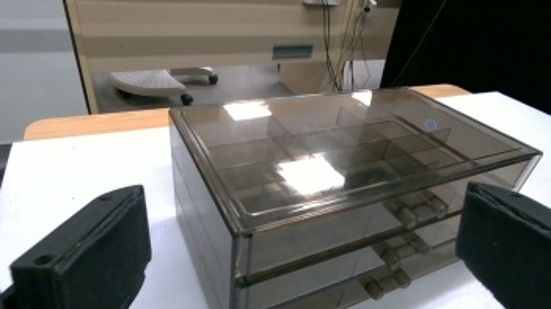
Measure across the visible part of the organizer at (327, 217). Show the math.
Real size ≈ 16.1 cm
Edge pixels: (326, 97), (395, 289)
Size in the image = √((395 - 326)² + (289 - 97)²) = 204 px
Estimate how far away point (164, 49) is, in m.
1.308
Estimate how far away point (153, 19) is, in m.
1.229
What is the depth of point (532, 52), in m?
1.086
